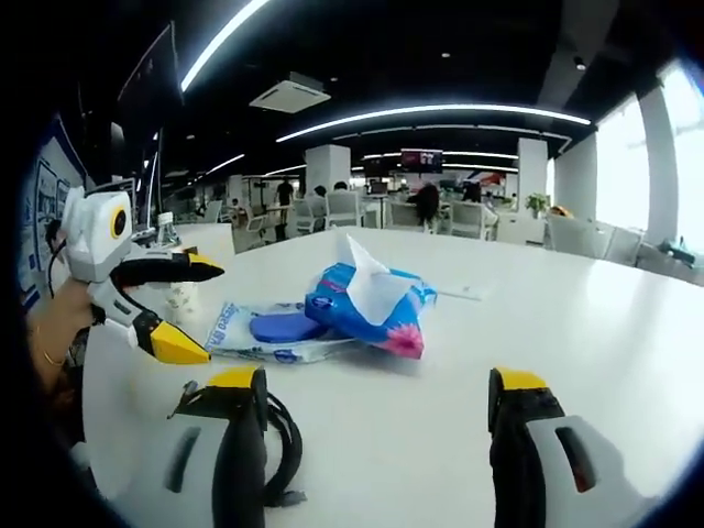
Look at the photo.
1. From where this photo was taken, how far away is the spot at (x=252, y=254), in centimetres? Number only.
69.5
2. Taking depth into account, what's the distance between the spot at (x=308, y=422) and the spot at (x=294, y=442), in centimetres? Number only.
3.0
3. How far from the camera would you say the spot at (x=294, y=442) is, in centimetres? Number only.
13.1
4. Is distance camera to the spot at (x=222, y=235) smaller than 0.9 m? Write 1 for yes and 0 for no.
0
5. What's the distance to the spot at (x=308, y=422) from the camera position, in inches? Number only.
6.3
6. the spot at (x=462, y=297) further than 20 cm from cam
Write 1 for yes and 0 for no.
1
